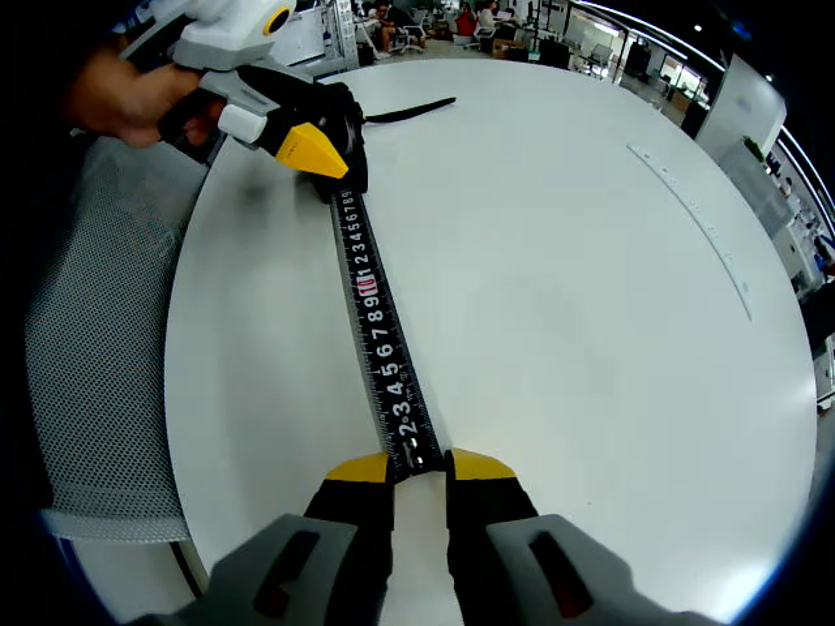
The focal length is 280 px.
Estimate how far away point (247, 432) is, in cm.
13.0
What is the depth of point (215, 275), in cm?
17.7
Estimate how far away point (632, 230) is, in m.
0.184
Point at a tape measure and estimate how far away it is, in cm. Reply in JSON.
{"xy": [405, 424], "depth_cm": 11.7}
